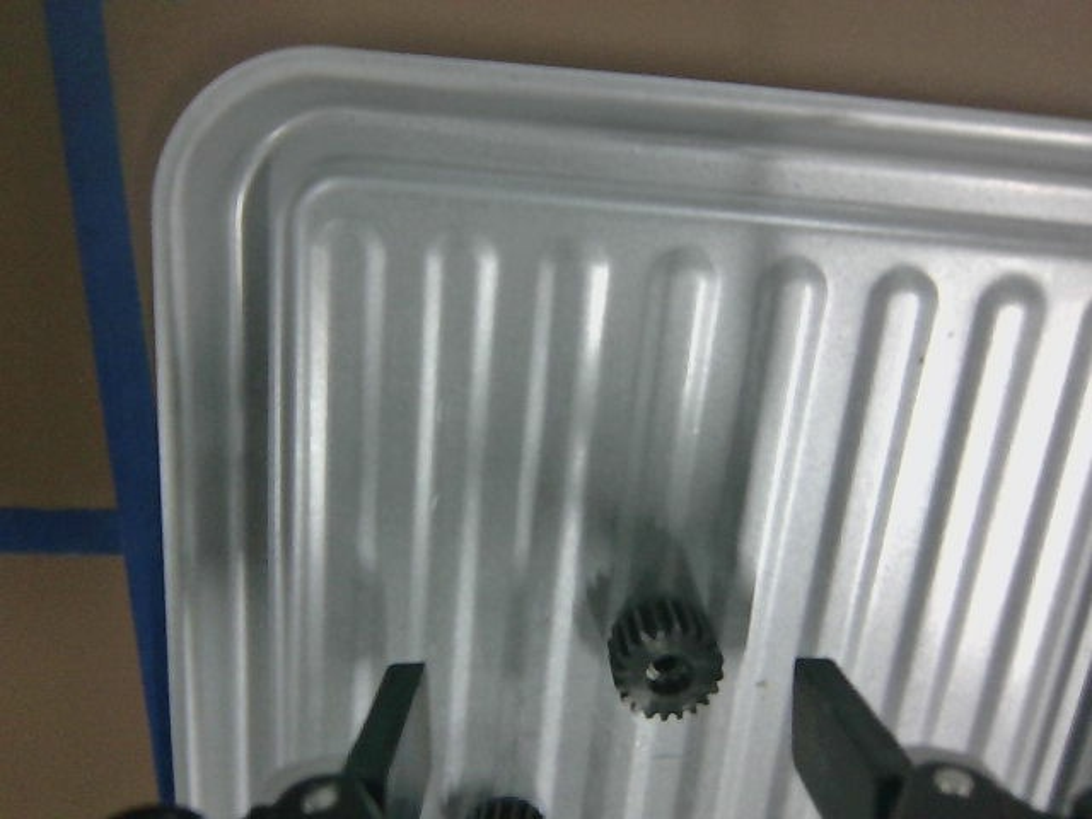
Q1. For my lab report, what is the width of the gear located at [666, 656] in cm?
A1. about 2.1 centimetres

